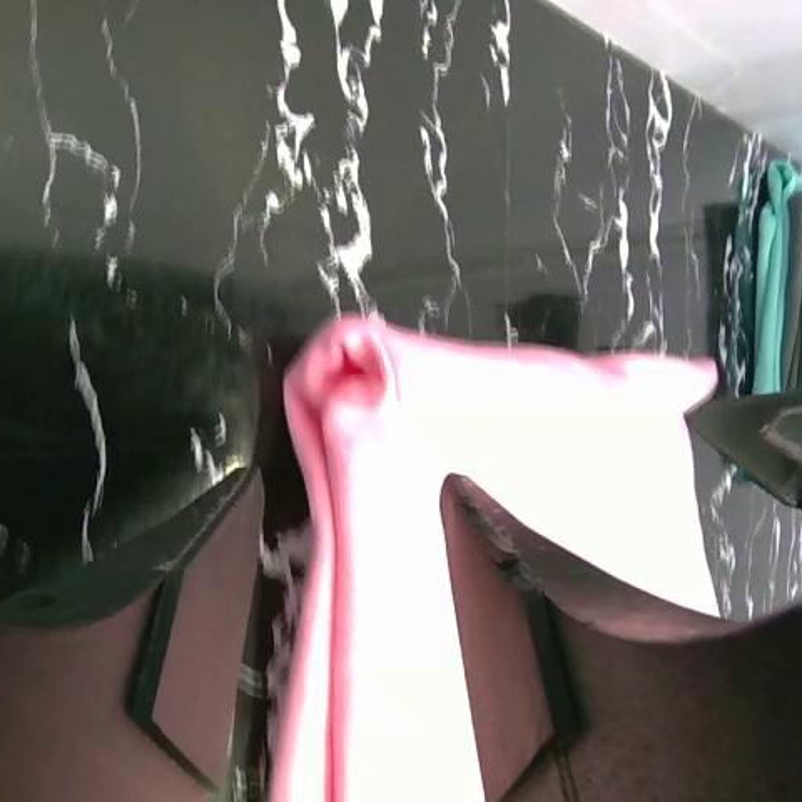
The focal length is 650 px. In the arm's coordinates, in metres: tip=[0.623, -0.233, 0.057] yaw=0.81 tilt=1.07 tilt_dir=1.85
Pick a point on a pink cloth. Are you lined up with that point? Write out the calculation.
Pink cloth: pixel (578, 443)
Where the gripper would land if it went straight down: (301, 483)
Gap right in the image: about 0.131 m
Gap up in the image: about 0.006 m
Image right, in the arm's axes = (cos(yaw), sin(yaw)) = (cos(0.81), sin(0.81)) = (0.689, 0.724)
Image up, in the arm's axes = (-sin(yaw), cos(yaw)) = (-0.724, 0.689)
Move = gap right * image right + gap up * image up = 0.131 * (0.689, 0.724) + 0.006 * (-0.724, 0.689) = (0.086, 0.099) m
Target = tip + move = (0.623, -0.233) + (0.086, 0.099) = (0.709, -0.134) m
Length of the move = sqrt(0.086^2 + 0.099^2) = 0.131 m
Lined up (within 0.02 m)? 0.131 >= 0.02, so no
